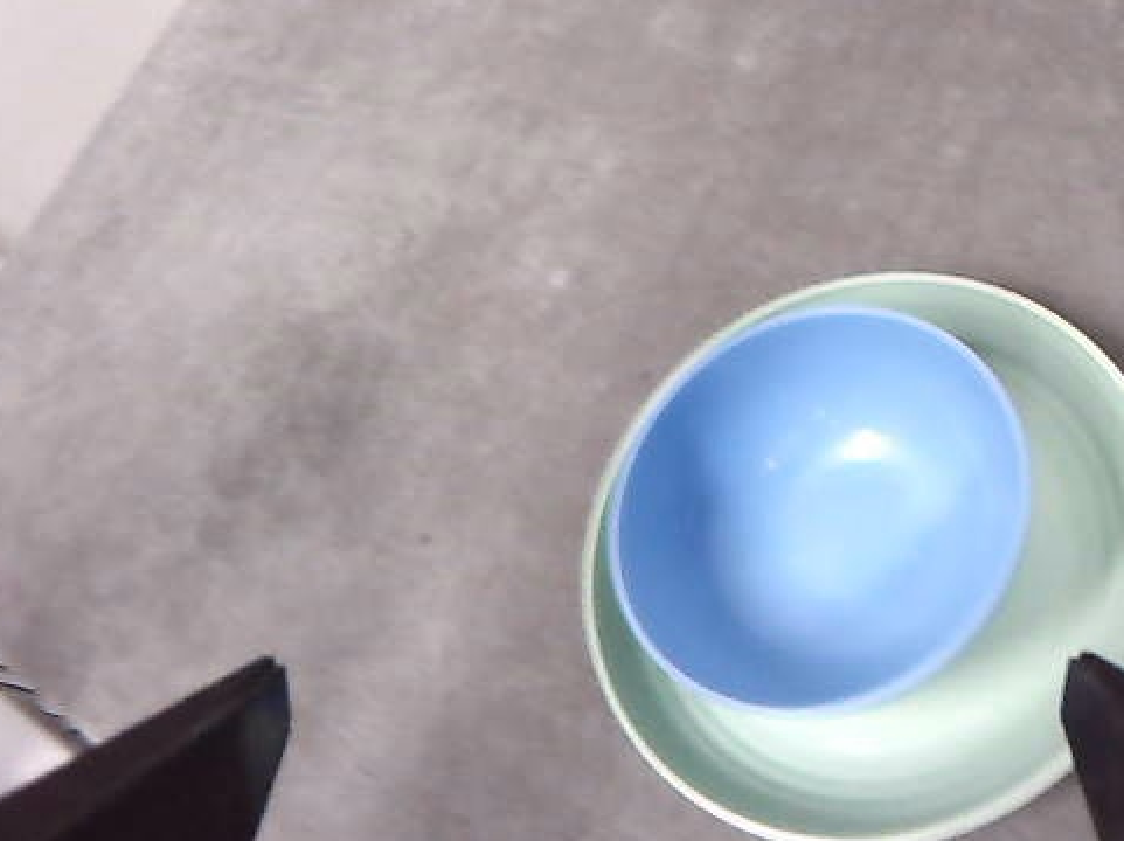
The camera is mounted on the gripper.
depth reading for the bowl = 38.3 centimeters
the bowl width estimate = 13.5 centimeters
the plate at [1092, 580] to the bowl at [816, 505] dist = 9.6 centimeters
